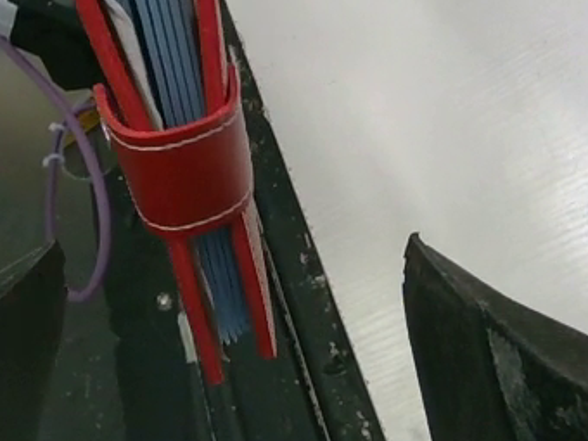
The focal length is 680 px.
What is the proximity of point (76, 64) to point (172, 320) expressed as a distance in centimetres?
18.6

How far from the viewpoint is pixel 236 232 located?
0.13 meters

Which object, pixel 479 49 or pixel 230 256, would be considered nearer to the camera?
pixel 230 256

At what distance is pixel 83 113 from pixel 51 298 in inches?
18.95

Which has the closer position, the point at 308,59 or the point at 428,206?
the point at 428,206

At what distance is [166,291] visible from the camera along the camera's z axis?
1.527ft

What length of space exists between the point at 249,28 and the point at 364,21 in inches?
3.98

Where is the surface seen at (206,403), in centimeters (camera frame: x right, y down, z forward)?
(-5.3, 11.0, 41.7)

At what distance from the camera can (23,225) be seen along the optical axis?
22.28 inches

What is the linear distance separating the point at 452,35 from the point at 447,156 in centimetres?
8.8

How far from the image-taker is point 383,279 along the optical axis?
0.39m

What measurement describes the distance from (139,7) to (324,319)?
31.5 cm

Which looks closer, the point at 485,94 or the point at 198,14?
the point at 198,14

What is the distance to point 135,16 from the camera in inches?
4.30

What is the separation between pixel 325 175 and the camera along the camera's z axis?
1.448ft

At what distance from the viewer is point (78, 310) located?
1.636 feet

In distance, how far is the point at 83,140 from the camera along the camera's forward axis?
425 millimetres

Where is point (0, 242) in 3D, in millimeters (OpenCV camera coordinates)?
(-251, 19, 572)

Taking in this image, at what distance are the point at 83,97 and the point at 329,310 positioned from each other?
322 millimetres

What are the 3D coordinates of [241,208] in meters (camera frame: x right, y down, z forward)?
(-0.010, -0.002, 0.125)

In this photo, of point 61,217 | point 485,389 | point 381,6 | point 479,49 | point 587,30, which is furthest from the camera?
point 61,217

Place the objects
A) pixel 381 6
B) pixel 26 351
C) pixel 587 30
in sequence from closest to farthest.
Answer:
pixel 26 351
pixel 587 30
pixel 381 6

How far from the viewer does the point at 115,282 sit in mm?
491
